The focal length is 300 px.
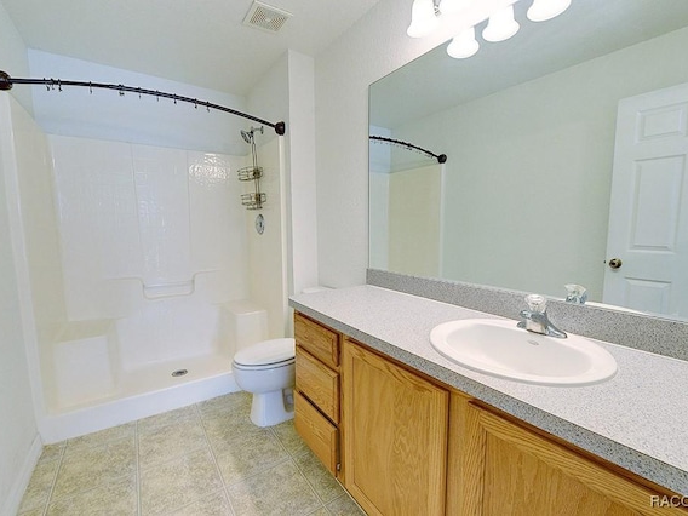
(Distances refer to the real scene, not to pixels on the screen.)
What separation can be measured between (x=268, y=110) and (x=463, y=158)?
1690mm

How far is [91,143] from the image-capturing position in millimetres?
2238

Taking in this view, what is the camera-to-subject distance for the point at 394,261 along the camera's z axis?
1620mm

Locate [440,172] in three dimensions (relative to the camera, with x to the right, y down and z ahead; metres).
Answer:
(0.46, -0.41, 1.41)

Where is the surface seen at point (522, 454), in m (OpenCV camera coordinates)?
(0.37, 0.41, 0.61)

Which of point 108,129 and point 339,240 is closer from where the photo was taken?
point 339,240

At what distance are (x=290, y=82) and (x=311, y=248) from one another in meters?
1.13

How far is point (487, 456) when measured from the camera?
0.68 m

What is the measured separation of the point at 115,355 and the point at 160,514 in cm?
133

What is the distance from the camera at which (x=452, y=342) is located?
94 centimetres

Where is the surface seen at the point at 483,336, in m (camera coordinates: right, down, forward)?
(0.48, 0.26, 1.01)

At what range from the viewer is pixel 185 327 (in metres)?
2.65

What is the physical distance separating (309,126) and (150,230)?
60.8 inches

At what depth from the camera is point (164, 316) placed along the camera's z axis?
257 cm

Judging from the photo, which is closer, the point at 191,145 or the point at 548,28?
the point at 548,28

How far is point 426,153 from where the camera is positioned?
1455 millimetres

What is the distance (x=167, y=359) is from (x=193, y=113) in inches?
82.5

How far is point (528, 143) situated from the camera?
109 cm

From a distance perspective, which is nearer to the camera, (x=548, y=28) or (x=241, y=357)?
(x=548, y=28)

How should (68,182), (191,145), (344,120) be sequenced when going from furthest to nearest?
(191,145) → (68,182) → (344,120)

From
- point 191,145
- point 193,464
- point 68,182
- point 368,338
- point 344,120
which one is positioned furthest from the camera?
point 191,145

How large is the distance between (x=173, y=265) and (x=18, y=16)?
1.70 metres

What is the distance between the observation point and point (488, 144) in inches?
47.9
